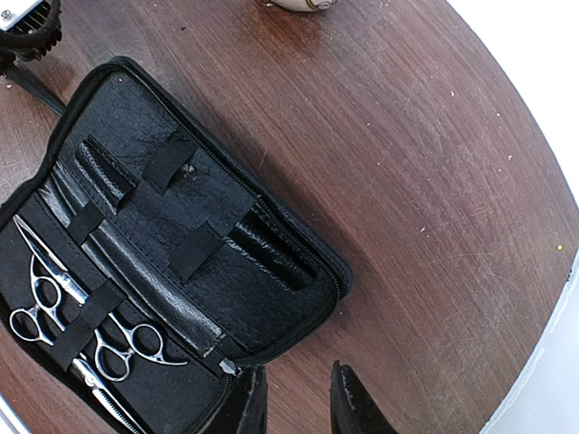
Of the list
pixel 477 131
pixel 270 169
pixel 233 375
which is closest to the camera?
pixel 233 375

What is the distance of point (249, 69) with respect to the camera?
0.24 meters

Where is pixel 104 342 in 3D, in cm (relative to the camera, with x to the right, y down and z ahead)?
(-12.9, 8.7, 17.0)

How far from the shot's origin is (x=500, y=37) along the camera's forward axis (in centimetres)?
34.0

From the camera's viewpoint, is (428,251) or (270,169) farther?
(428,251)

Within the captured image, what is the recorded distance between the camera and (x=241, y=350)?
0.19 meters

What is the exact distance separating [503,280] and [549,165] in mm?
225

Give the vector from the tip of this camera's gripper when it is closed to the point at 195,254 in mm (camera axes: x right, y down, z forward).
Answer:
(-61, -31, 85)

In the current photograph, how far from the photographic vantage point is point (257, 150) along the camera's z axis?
0.23 metres

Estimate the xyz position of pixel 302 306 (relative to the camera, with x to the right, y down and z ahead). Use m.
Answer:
(0.005, 0.056, 0.182)

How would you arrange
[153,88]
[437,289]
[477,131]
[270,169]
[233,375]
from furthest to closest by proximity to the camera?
[477,131] → [437,289] → [270,169] → [233,375] → [153,88]

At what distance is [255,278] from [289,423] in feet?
0.42

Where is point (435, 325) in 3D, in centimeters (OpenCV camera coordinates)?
(13.0, 10.1, 24.9)

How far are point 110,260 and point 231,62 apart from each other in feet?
0.61

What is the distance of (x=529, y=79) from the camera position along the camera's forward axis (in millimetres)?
345

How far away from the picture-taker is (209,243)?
0.586 ft

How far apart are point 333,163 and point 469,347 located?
22.9 centimetres

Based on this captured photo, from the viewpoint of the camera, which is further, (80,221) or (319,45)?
(319,45)

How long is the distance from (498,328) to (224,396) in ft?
0.94

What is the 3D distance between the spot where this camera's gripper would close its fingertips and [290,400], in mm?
145

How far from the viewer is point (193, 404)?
0.18 metres

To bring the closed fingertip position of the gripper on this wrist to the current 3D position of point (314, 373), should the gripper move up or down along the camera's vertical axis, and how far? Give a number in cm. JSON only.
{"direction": "down", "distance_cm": 6.8}

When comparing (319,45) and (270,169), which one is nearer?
(270,169)

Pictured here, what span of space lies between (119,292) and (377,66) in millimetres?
304

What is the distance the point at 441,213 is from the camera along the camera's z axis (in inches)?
10.60

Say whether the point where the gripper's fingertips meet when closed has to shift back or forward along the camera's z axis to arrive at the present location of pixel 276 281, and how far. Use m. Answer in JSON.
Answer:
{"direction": "forward", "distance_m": 0.089}

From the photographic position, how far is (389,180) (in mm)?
259
